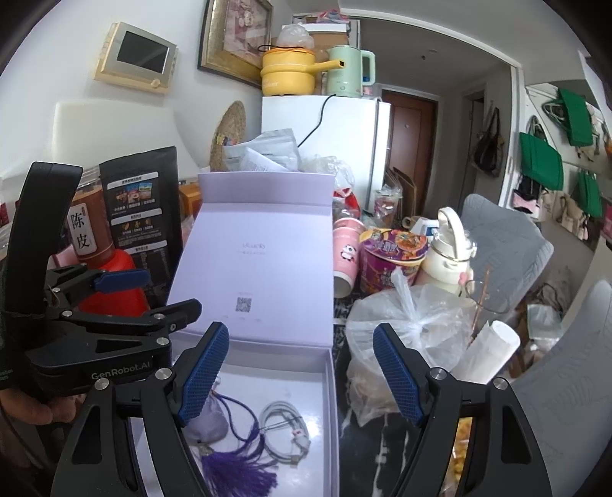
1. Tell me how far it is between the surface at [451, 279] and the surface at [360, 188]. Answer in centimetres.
62.1 cm.
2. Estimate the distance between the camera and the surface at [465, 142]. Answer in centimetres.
209.6 cm.
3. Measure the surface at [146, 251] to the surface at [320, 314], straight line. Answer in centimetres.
26.7 cm.
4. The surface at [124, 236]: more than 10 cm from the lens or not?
Yes.
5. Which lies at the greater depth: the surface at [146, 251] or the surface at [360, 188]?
The surface at [360, 188].
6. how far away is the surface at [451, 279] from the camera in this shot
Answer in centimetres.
34.5 cm.
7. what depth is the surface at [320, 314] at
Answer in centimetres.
27.9 cm.
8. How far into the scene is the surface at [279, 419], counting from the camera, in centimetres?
22.4 cm.
